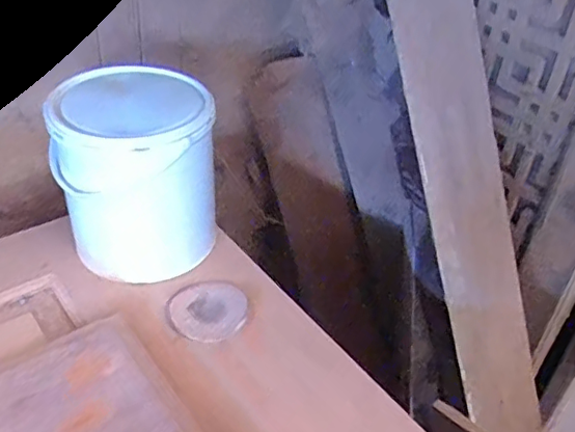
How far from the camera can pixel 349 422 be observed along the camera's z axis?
0.562m

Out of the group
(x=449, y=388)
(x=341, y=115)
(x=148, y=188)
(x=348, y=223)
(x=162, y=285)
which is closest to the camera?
(x=148, y=188)

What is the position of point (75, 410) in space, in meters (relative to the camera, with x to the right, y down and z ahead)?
(-0.190, 0.174, 0.536)

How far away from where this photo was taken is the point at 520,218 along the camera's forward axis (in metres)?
1.004

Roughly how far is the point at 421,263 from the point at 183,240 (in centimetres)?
33.9

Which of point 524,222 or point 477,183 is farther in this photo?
point 524,222

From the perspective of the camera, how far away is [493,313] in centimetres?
84.8

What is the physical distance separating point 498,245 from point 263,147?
0.511 metres

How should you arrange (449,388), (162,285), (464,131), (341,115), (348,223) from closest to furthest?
(162,285)
(464,131)
(449,388)
(341,115)
(348,223)

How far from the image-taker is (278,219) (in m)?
1.229

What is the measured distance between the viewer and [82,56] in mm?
908

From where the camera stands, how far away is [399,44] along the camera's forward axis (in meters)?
0.740

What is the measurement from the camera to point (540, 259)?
102.1 cm

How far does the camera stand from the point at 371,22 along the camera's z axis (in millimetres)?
772

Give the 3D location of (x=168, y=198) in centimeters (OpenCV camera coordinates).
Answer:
(-13.0, -1.9, 65.4)

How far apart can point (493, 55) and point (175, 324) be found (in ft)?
2.079

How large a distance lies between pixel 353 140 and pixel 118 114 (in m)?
0.436

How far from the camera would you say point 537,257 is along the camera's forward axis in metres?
1.024

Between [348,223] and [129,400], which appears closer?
[129,400]

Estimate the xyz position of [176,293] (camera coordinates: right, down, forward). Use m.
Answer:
(-0.129, 0.090, 0.698)

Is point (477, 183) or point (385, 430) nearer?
point (385, 430)

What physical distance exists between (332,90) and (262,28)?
0.601 ft

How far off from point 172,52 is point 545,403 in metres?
0.912
